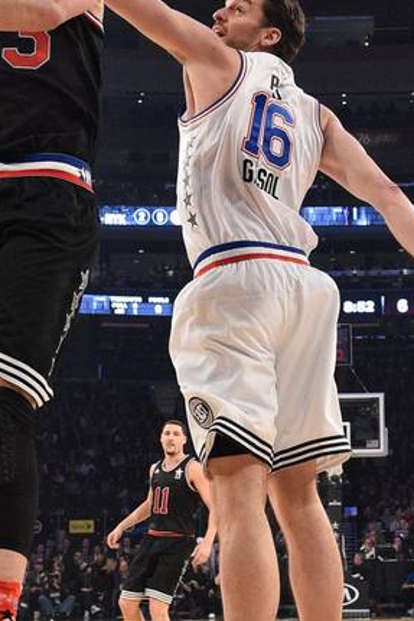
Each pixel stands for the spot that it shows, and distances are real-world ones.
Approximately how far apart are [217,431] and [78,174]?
1097 mm

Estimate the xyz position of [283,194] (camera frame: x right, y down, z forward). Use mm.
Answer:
(299, -453, 5126)

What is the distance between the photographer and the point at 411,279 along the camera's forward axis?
42.4 m

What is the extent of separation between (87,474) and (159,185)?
9.97 metres

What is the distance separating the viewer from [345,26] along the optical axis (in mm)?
40633

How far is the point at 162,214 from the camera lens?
4186 cm

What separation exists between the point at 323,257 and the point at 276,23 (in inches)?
1458

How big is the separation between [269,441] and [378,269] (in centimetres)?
3816

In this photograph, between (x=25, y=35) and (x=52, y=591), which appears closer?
(x=25, y=35)

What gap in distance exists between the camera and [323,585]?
4816 millimetres

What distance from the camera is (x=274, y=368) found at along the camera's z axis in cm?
488

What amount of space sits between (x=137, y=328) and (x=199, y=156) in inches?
1468

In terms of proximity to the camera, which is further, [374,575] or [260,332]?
[374,575]

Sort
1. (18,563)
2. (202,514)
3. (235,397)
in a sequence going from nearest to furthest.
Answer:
(18,563) < (235,397) < (202,514)

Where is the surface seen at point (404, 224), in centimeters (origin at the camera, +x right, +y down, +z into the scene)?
(76, -33, 510)

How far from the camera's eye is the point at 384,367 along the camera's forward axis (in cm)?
4244

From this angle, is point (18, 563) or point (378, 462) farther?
point (378, 462)

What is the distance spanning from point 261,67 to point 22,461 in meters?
2.24

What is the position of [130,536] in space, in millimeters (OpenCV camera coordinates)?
(-1908, 5559, 33054)

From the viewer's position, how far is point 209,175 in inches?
198

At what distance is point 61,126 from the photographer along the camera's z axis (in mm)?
4003

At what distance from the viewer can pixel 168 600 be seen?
11.9m

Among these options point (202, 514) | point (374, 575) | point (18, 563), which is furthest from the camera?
point (202, 514)
